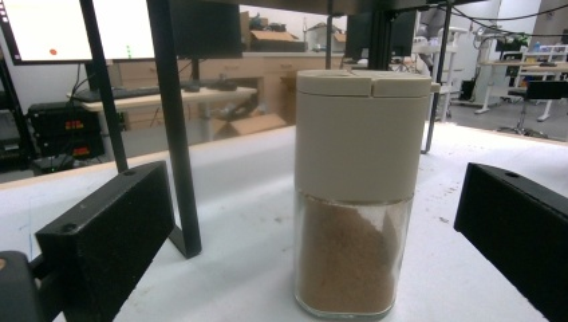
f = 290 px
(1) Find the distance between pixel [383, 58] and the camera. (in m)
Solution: Roughly 1.457 m from the viewpoint.
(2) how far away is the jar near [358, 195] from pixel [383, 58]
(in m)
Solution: The distance is about 1.504 m.
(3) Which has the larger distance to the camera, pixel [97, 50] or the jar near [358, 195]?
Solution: It's pixel [97, 50].
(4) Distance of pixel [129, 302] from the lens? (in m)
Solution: It's 0.171 m away.
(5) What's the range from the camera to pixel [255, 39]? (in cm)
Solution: Approximately 272.7 cm.
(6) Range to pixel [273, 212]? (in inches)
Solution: Somewhere near 10.6 in.
